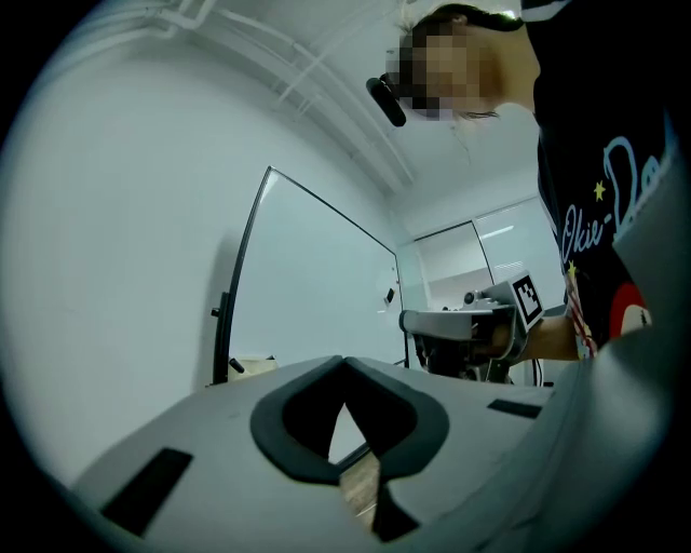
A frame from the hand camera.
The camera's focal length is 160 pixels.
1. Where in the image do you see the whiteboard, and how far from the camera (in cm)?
[314, 292], 62.3 cm
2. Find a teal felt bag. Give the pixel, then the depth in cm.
I can't answer that: there isn't a teal felt bag in the photo.
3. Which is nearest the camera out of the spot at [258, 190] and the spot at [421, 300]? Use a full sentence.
For the spot at [258, 190] versus the spot at [421, 300], closer to the camera is the spot at [258, 190].
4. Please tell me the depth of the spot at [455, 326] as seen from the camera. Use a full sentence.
Seen from the camera, the spot at [455, 326] lies at a depth of 14.4 cm.
